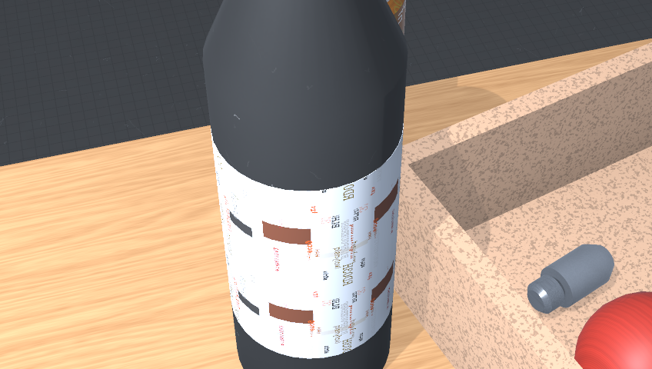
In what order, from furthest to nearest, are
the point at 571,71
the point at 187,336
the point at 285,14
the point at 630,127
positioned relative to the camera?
the point at 571,71 > the point at 630,127 > the point at 187,336 > the point at 285,14

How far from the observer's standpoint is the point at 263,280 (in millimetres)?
455

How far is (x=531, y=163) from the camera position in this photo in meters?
0.575

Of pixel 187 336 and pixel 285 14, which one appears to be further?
pixel 187 336

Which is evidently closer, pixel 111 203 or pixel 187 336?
pixel 187 336

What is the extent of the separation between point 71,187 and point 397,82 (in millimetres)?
280

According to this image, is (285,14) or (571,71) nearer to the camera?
(285,14)

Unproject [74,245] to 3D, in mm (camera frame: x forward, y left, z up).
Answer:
(585, 134, -33)

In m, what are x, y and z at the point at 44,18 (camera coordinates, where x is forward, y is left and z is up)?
(2.197, 0.564, 0.332)

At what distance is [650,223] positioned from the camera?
1.930ft

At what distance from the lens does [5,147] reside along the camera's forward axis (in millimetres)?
1948

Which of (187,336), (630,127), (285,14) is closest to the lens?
(285,14)

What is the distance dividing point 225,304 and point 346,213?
6.20 inches

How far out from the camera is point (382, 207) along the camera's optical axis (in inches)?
17.11

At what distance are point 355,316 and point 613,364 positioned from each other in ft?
0.363

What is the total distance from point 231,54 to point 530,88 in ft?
1.067

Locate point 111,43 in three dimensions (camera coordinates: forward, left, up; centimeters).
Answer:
(214.3, 41.9, 27.6)

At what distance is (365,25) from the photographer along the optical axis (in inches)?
14.82

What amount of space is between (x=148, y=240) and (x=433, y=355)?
0.165 metres

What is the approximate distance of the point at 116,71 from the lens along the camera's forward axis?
208.5cm

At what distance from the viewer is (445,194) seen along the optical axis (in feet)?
1.814

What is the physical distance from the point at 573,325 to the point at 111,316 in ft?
0.759

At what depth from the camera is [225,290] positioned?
564 mm
